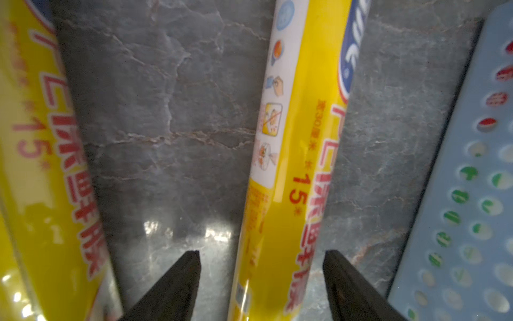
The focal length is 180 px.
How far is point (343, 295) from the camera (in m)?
0.074
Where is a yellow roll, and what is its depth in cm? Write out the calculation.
Position in the image: (291, 167)
Opposite edges: (253, 153), (334, 166)
Size in pixels = √((334 − 253)² + (166 − 153)²) = 82 px
Physical size ≈ 3.6 cm
Depth = focal length × physical size ÷ size in pixels = 180 × 3.6 ÷ 82 = 7.9 cm
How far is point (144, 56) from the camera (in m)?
0.088
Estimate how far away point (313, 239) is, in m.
0.083
